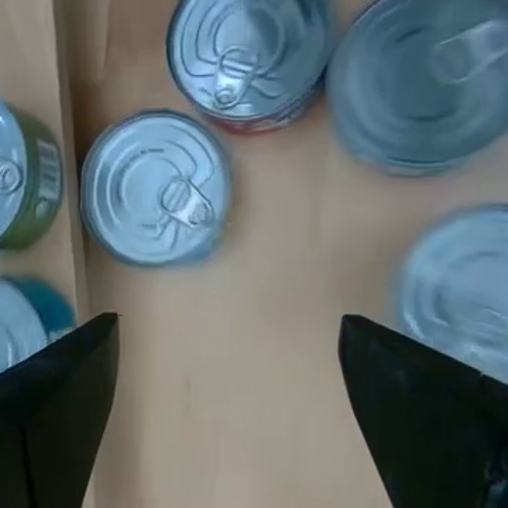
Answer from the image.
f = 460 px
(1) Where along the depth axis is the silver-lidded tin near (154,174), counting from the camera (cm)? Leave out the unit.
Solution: 24.8
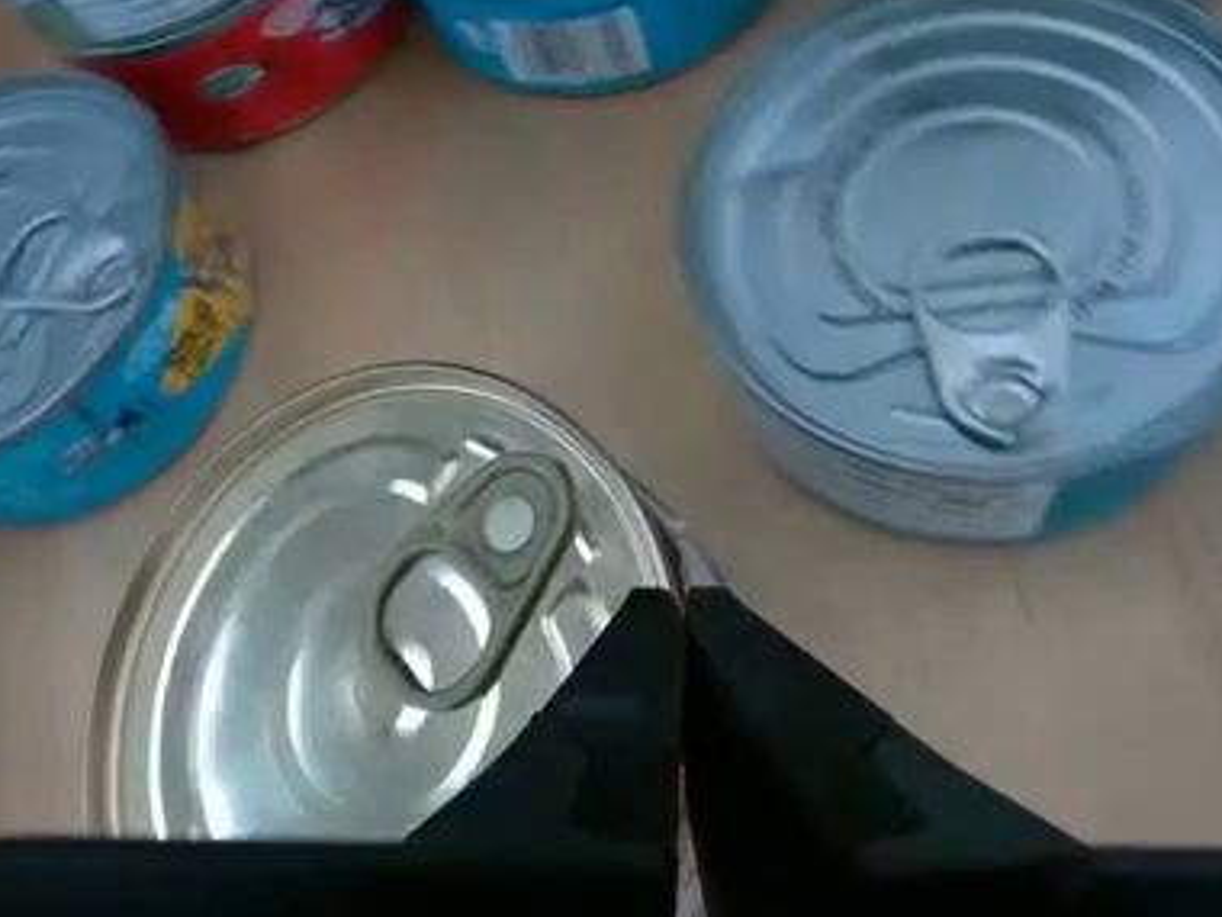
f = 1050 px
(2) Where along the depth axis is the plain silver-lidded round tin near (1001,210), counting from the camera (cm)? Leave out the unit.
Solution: 14.8
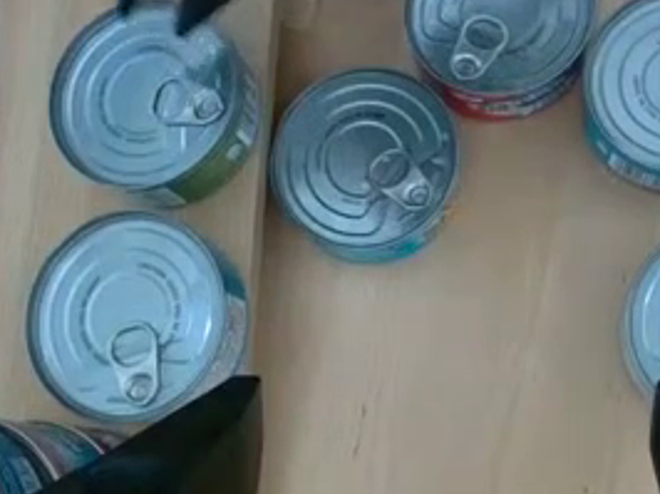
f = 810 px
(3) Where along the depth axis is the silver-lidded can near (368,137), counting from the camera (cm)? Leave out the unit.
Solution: 36.4
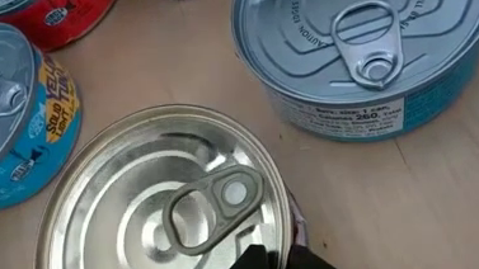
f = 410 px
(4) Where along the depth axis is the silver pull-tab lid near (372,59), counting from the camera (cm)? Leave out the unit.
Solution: 12.7
